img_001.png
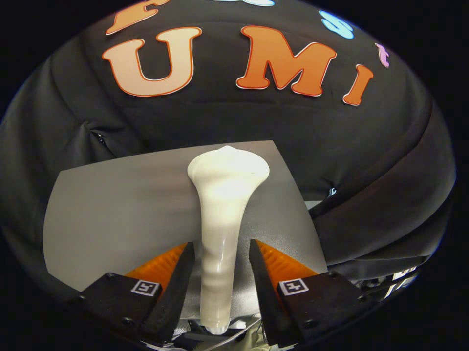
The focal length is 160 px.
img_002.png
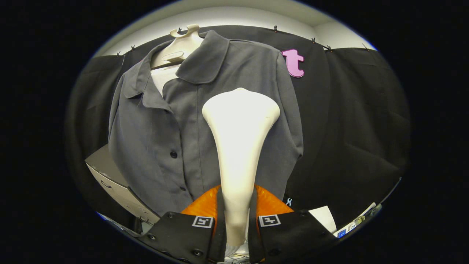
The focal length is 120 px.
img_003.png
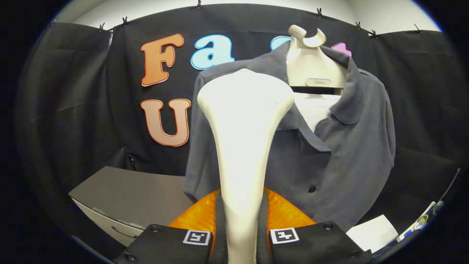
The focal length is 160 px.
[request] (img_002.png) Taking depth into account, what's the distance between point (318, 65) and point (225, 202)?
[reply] About 1.163 meters
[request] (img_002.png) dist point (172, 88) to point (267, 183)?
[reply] About 0.266 meters
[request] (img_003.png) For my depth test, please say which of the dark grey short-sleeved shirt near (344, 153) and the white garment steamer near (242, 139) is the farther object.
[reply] The dark grey short-sleeved shirt
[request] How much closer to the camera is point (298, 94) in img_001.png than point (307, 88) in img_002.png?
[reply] 0.323 meters
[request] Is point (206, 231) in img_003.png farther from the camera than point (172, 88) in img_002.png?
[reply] No
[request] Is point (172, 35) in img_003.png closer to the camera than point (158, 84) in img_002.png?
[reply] No
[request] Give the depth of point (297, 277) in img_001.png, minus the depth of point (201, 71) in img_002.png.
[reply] -0.084 meters
